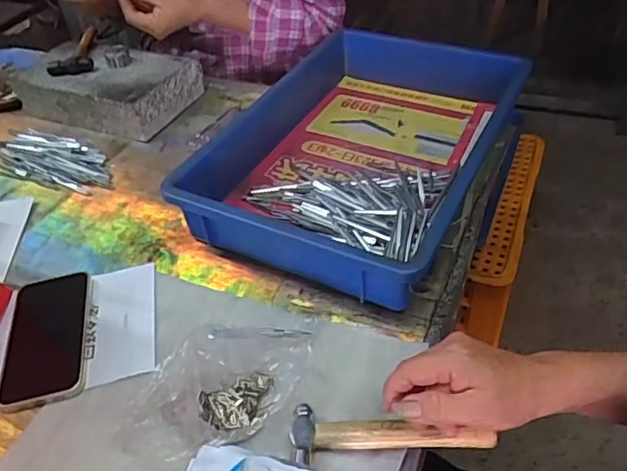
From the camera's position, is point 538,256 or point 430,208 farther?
point 538,256

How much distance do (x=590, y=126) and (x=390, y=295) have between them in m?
1.089

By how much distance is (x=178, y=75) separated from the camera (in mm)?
791

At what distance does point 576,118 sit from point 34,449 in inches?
53.30

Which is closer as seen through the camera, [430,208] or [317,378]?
[317,378]

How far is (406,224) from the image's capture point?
0.560m

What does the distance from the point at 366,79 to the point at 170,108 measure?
279 mm

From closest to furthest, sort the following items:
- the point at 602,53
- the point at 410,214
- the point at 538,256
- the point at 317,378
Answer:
1. the point at 317,378
2. the point at 410,214
3. the point at 538,256
4. the point at 602,53

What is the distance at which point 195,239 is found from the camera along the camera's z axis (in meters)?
0.618

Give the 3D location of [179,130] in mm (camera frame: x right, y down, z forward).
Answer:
(-188, -147, 784)

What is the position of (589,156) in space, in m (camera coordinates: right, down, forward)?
(0.656, -0.188, 1.330)

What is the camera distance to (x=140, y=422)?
1.436ft

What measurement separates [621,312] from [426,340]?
0.769 m

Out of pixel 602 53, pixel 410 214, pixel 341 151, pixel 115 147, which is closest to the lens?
pixel 410 214

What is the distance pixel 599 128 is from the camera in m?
1.354

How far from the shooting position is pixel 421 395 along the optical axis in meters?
0.382

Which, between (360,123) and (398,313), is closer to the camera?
(398,313)

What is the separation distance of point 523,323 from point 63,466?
0.879m

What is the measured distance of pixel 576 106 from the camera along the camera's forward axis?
1.394 metres

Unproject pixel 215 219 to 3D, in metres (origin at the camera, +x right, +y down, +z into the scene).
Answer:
(-0.098, -0.015, 0.555)

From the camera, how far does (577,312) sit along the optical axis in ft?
3.582

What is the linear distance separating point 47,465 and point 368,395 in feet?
0.858

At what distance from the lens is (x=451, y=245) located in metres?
0.574
